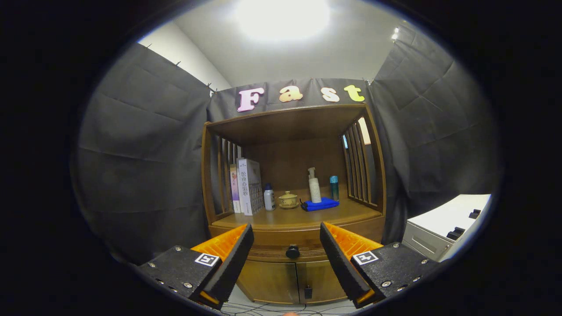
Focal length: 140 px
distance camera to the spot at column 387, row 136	104.3 cm
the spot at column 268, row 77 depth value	218.6 cm
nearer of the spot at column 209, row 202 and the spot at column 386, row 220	the spot at column 209, row 202
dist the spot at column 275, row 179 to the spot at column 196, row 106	114.1 cm
